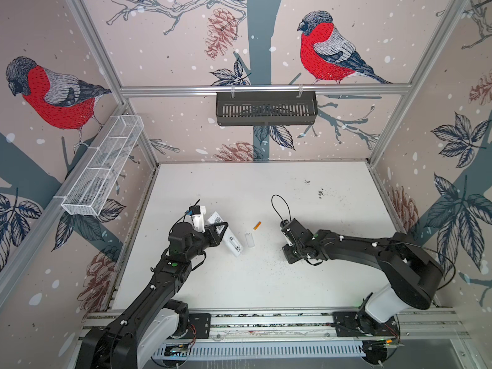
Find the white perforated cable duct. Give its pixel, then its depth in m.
(263, 348), 0.712 m
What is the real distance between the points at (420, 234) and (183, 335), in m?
0.96
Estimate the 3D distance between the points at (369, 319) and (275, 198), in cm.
44.4
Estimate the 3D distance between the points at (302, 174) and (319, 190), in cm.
13.2
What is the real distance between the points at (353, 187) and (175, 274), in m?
0.91
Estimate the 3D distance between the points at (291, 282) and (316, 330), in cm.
16.2
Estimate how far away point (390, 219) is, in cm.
102.4
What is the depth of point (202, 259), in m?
0.71
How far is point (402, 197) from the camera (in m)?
1.02
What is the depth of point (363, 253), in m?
0.52
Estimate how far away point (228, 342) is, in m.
0.72
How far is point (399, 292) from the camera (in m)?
0.47
